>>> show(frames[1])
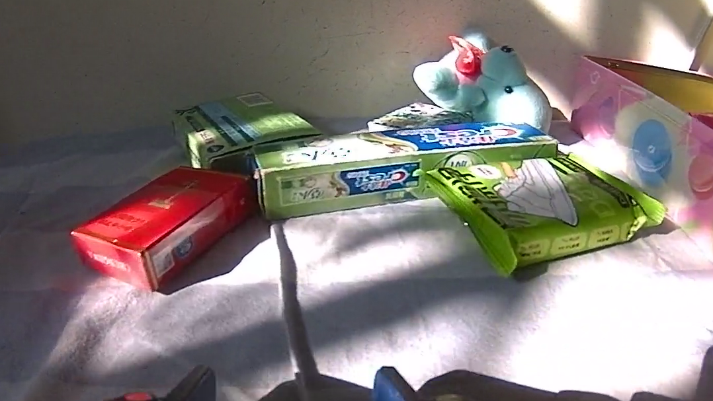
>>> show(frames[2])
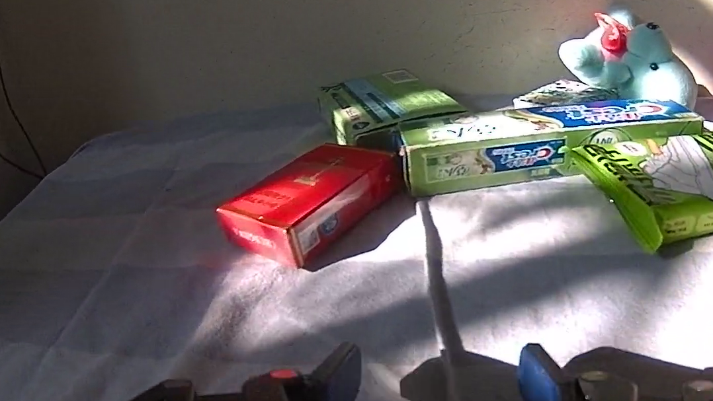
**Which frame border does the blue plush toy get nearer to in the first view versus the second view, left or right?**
left

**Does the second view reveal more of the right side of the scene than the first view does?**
no

